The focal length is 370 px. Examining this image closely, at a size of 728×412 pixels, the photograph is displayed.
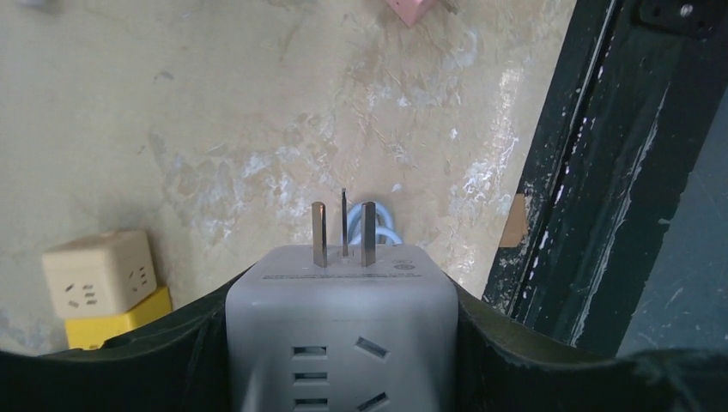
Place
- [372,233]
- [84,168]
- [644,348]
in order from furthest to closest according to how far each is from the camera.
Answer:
[644,348] > [84,168] > [372,233]

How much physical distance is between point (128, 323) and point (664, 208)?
486 millimetres

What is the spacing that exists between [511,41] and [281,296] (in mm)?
317

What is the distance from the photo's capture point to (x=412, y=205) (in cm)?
34.3

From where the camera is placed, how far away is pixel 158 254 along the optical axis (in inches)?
13.78

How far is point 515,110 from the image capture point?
32.9cm

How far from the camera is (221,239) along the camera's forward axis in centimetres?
34.8

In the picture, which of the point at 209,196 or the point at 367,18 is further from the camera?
the point at 209,196

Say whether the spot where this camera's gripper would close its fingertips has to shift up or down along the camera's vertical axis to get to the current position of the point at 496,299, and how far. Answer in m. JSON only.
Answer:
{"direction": "down", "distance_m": 0.065}

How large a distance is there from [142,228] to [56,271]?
7.7cm

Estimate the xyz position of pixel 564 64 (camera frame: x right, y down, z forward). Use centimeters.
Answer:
(17.4, -12.9, 32.7)

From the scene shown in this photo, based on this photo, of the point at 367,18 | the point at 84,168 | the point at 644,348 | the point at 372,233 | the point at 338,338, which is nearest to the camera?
the point at 338,338

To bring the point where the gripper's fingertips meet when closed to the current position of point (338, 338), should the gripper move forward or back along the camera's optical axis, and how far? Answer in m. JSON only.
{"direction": "back", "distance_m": 0.055}

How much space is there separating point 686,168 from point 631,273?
10.8 centimetres

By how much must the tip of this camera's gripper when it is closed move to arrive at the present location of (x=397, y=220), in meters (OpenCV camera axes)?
(0.033, -0.014, 0.197)

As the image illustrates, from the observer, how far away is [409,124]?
0.331 metres

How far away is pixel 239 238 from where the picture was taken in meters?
0.348

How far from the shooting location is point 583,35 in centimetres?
32.3

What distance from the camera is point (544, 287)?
0.360m

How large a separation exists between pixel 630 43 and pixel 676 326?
0.276 metres

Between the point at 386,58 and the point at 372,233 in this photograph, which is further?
the point at 386,58

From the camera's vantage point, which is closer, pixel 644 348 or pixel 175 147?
pixel 175 147

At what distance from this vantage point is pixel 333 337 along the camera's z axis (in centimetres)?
9.4

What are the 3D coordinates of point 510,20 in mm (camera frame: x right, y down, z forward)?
(122, -163, 316)

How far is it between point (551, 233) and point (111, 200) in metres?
0.417

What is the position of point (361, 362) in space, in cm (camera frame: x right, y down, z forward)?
(-0.2, 3.9, 9.5)

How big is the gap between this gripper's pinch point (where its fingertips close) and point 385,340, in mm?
56
